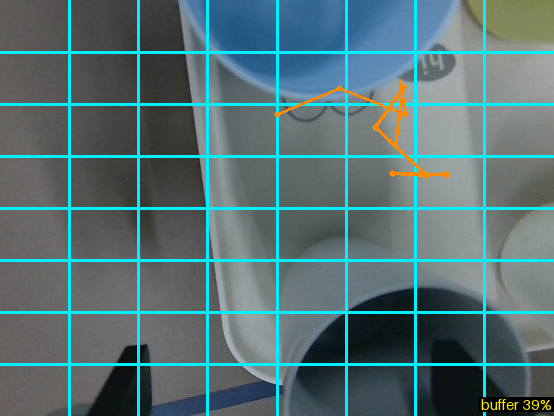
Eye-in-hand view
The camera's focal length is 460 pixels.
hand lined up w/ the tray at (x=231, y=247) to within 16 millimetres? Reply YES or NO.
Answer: NO
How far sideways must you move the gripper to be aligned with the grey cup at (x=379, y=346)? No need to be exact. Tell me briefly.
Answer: Should be 45 millimetres to the right.
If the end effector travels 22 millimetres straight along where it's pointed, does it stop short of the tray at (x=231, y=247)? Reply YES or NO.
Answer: YES
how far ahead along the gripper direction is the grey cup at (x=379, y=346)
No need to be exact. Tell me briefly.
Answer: Around 46 millimetres forward.
